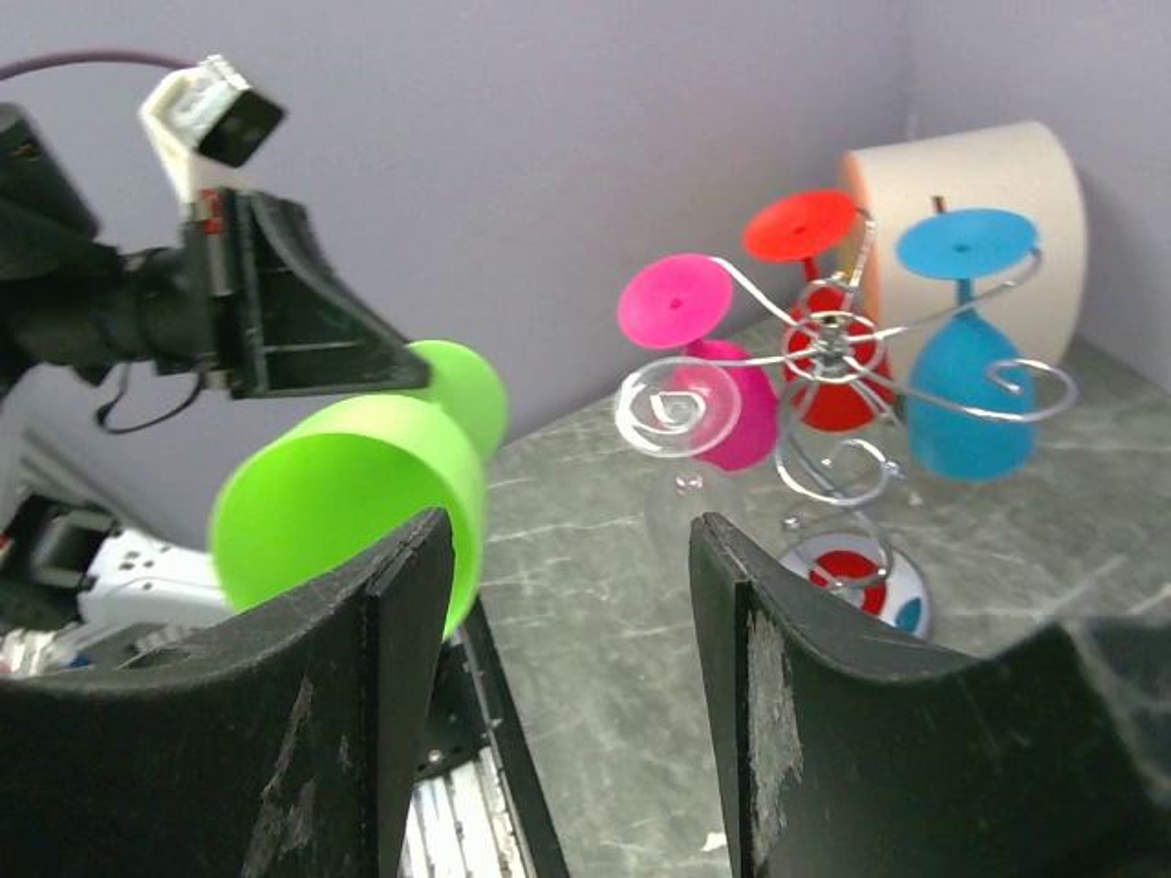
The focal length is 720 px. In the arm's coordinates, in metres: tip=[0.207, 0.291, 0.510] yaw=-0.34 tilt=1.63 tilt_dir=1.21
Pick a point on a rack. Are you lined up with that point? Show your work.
Rack: at (827, 350)
Spot straight below the gripper: below the image
Offset right in the image ≈ 0.088 m
Offset up in the image ≈ 0.227 m
Image right, in the arm's axes = (cos(yaw), sin(yaw)) = (cos(-0.34), sin(-0.34)) = (0.943, -0.333)
Image up, in the arm's axes = (-sin(yaw), cos(yaw)) = (0.333, 0.943)
Move = offset right * image right + offset up * image up = 0.088 * (0.943, -0.333) + 0.227 * (0.333, 0.943) = (0.159, 0.185) m
Target = tip + move = (0.207, 0.291) + (0.159, 0.185) = (0.366, 0.476) m
Length of the move = sqrt(0.159^2 + 0.185^2) = 0.244 m
Lined up (within 0.02 m)? 0.244 >= 0.02, so no
